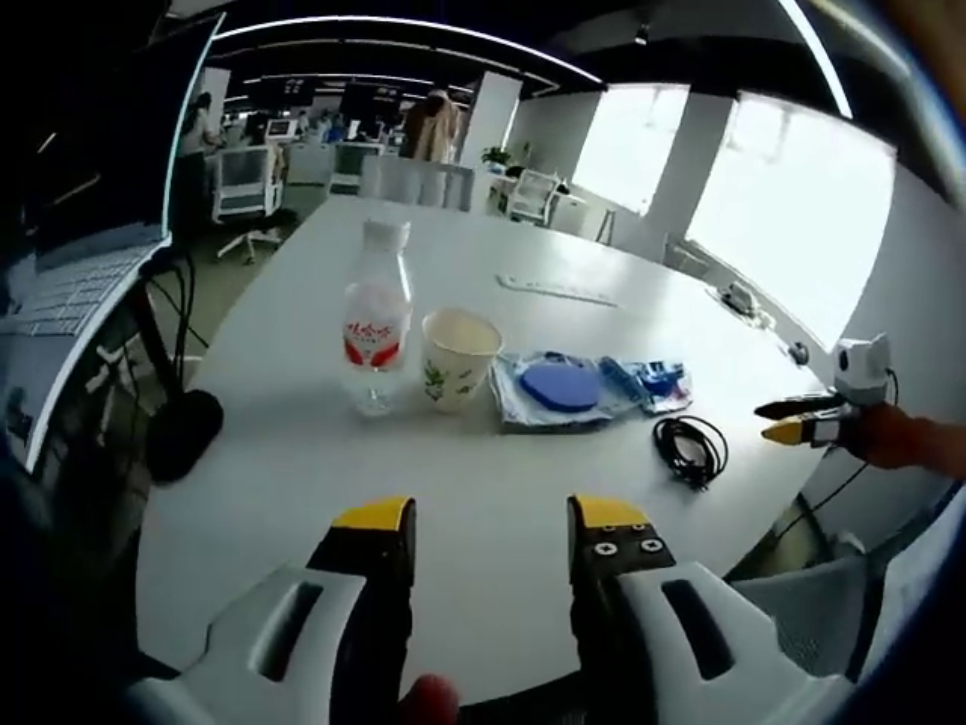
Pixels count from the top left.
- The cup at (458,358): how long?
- Approx. 9.4 cm
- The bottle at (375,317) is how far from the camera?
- Approx. 21.3 cm
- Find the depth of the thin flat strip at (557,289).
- Approx. 65.6 cm
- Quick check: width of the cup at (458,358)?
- Approx. 6.2 cm
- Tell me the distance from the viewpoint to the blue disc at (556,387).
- Approx. 36.7 cm
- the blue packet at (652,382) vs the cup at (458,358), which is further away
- The blue packet
